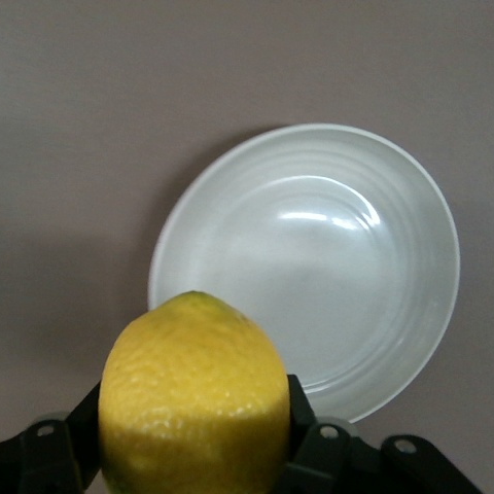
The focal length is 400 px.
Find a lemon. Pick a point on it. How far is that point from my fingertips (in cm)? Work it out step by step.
Where the fingertips would meet: at (201, 402), depth: about 16.4 cm
Lemon: at (193, 397), depth: about 10.4 cm
Ahead = object depth - fingertip depth = 10.4 - 16.4 = -6.0 cm
Right of the fingertips: about 0.2 cm
Down from the fingertips: about -2.4 cm
Distance = sqrt(ahead^2 + right^2 + down^2) = sqrt((-6.0)^2 + 0.2^2 + (-2.4)^2) = 6.5 cm
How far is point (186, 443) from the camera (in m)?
0.100
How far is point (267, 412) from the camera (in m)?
0.110
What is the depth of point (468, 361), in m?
0.304
